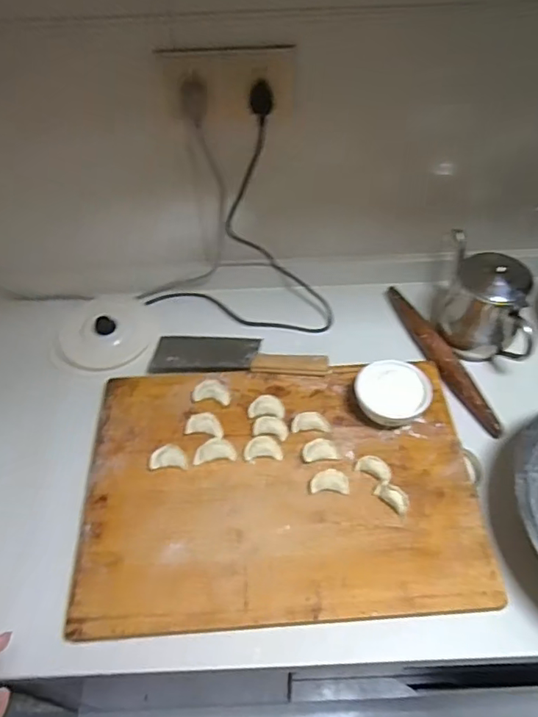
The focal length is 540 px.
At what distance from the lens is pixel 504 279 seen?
30.97 inches

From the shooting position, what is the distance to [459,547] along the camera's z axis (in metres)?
0.653

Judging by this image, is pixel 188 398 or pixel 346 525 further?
pixel 188 398

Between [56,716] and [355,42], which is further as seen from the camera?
[56,716]

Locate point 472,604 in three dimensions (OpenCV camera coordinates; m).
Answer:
(0.230, 0.278, 0.611)

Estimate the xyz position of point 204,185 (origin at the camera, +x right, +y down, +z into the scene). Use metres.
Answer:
(-0.098, -0.263, 0.823)

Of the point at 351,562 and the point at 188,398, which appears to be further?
the point at 188,398

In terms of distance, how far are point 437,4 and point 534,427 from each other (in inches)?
29.71

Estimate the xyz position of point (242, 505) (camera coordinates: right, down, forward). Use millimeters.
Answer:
(-34, 187, 688)

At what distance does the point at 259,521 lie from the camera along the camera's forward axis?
67.7 cm

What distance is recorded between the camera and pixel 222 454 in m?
0.724

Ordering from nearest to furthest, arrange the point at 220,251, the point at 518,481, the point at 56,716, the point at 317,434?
1. the point at 518,481
2. the point at 317,434
3. the point at 220,251
4. the point at 56,716

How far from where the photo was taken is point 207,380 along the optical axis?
2.649ft

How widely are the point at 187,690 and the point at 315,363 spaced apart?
883 millimetres

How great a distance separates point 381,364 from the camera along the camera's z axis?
75.1 cm

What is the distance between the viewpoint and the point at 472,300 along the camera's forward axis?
2.644ft

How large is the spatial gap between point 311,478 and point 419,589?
0.179 m

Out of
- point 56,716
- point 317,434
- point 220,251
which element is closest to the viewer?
point 317,434

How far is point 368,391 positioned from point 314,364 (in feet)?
0.365

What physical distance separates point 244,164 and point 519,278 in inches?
16.92

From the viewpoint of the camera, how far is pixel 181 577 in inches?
25.03

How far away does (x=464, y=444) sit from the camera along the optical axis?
30.43 inches

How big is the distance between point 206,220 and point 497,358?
0.517 meters
